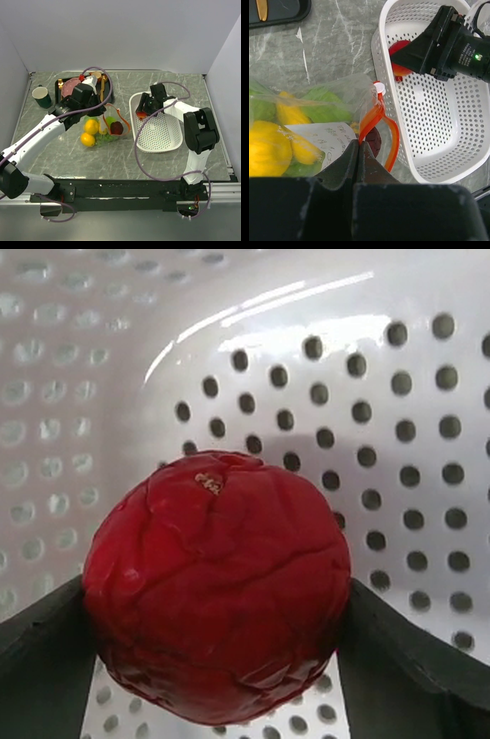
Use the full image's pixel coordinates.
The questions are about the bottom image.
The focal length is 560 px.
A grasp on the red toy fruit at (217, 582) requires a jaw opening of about 5.8 cm.
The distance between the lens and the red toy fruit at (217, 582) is 11.2 cm.
